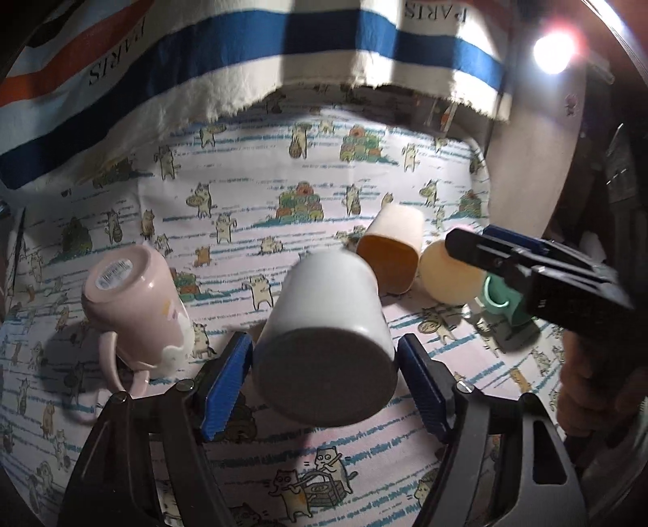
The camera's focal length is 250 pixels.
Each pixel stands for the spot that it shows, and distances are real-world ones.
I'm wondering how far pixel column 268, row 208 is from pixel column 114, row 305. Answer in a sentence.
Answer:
The distance of pixel column 114, row 305 from pixel column 268, row 208 is about 276 mm.
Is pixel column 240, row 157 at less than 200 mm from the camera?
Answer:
No
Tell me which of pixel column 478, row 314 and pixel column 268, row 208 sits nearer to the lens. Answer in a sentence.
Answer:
Between pixel column 478, row 314 and pixel column 268, row 208, the one closer to the camera is pixel column 478, row 314.
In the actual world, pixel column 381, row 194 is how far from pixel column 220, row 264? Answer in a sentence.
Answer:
The real-world distance between pixel column 381, row 194 and pixel column 220, row 264 is approximately 287 mm.
